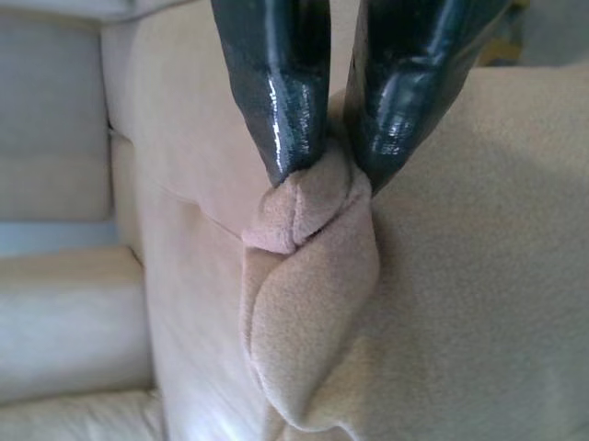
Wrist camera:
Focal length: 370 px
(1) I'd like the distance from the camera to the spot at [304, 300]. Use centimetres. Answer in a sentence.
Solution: Measured from the camera, the spot at [304, 300] is 7.8 cm away.
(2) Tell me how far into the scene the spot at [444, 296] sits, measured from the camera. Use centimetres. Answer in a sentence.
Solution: The camera is separated from the spot at [444, 296] by 10.0 cm.
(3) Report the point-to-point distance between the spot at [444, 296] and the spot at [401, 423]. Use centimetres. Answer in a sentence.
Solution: The distance of the spot at [444, 296] from the spot at [401, 423] is about 3.5 cm.
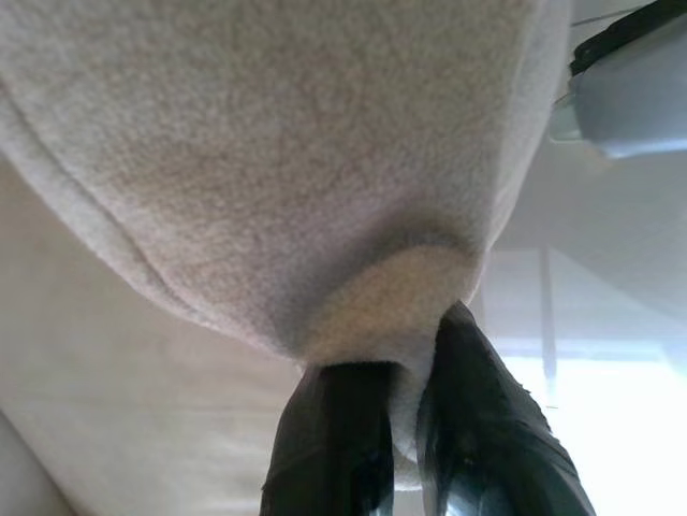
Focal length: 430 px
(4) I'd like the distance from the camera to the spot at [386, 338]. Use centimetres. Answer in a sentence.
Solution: Measured from the camera, the spot at [386, 338] is 6.1 cm away.
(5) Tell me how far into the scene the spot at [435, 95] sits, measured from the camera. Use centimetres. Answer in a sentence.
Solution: The camera is separated from the spot at [435, 95] by 5.4 cm.
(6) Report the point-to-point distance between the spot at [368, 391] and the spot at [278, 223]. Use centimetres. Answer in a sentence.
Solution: The distance of the spot at [368, 391] from the spot at [278, 223] is about 2.6 cm.
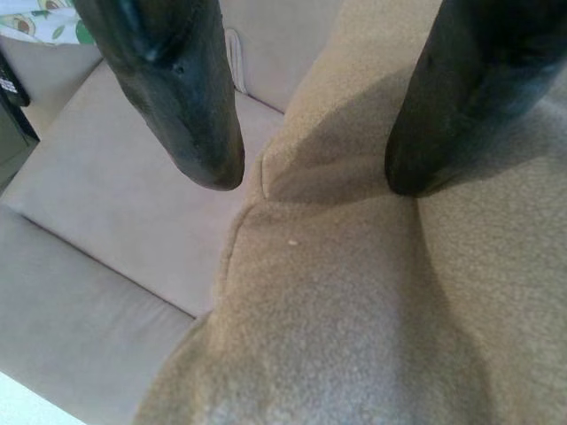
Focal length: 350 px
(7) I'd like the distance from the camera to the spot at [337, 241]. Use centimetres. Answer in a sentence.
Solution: Measured from the camera, the spot at [337, 241] is 8.2 cm away.
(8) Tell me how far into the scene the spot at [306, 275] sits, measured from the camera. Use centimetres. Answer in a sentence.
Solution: The camera is separated from the spot at [306, 275] by 7.4 cm.
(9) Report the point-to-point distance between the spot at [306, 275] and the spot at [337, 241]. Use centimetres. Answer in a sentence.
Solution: The distance of the spot at [306, 275] from the spot at [337, 241] is about 1.3 cm.
